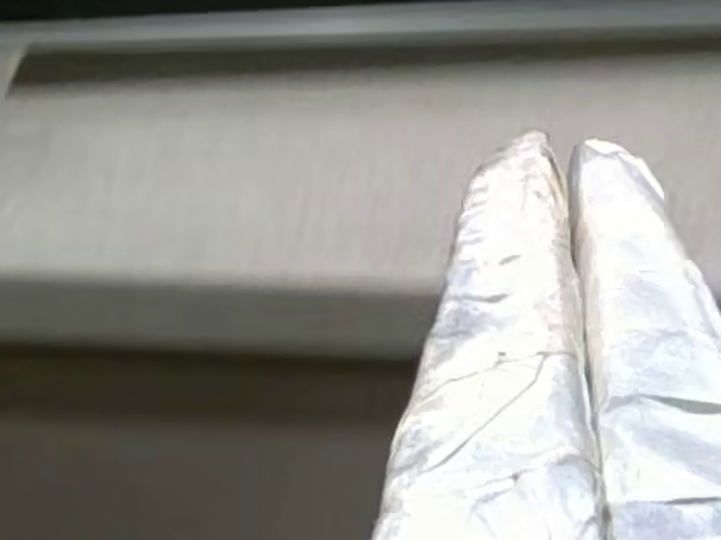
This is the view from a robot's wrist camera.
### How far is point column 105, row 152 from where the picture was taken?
Estimated at 0.45 m.

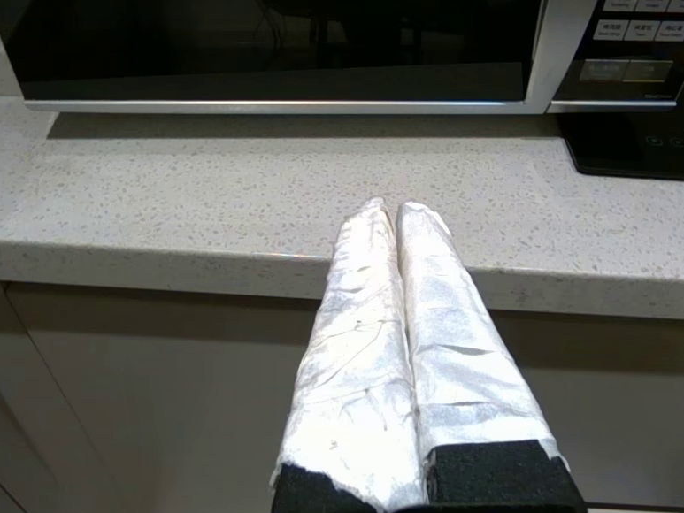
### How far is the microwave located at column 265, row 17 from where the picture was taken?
Estimated at 0.39 m.

